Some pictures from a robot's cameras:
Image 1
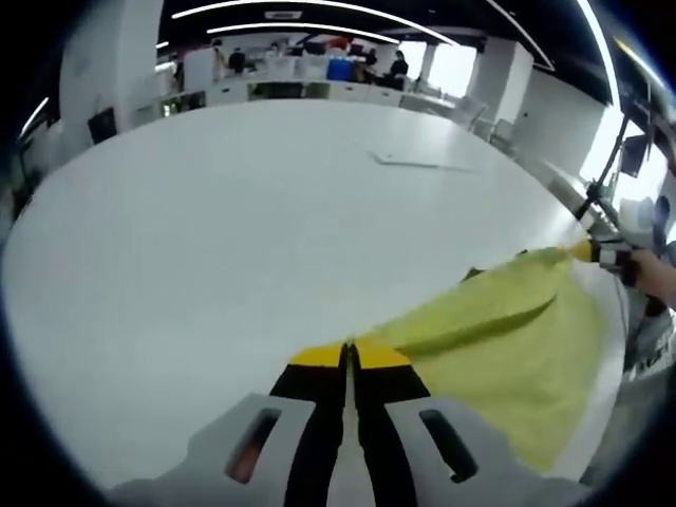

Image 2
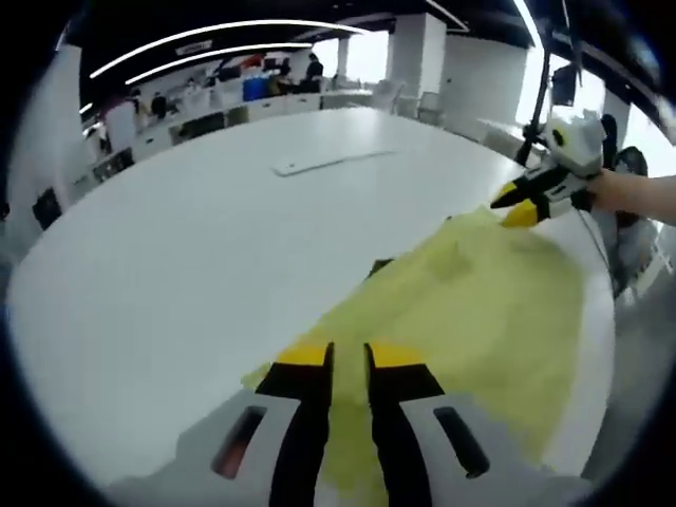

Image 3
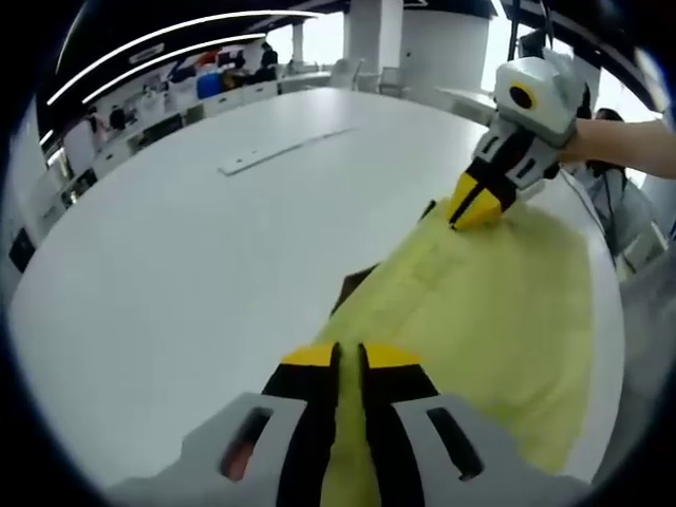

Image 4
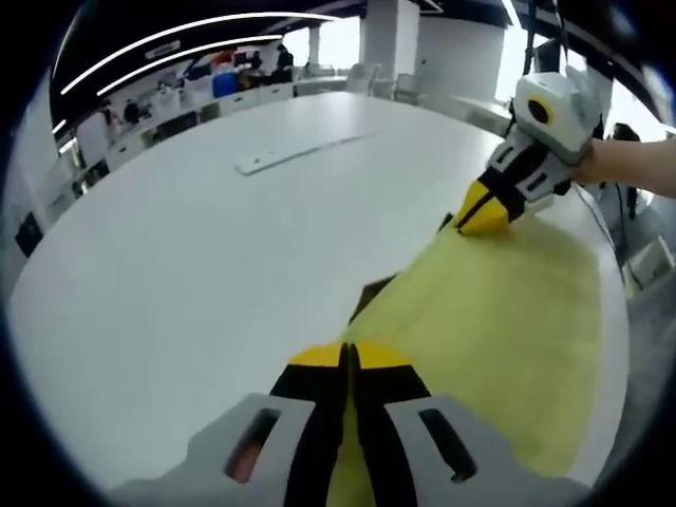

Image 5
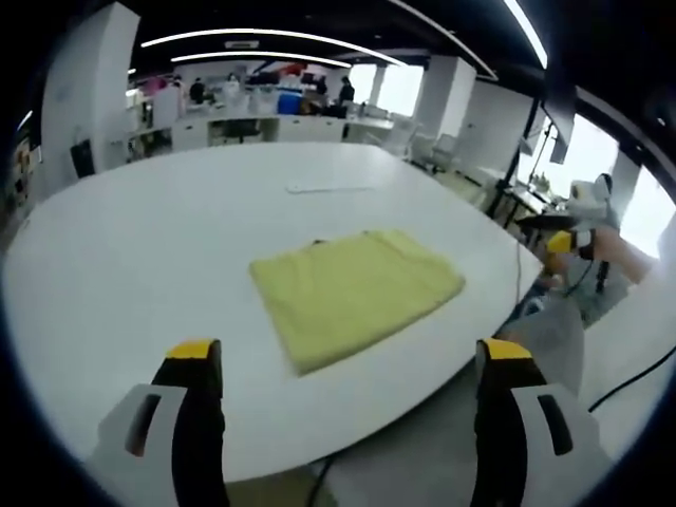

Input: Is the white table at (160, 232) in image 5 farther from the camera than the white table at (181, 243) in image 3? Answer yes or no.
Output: yes
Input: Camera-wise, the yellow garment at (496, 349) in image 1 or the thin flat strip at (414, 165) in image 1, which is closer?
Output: the yellow garment
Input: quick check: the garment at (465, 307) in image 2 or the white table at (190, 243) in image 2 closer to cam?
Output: the garment
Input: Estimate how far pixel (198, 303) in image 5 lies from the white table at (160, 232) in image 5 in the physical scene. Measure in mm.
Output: 241 millimetres
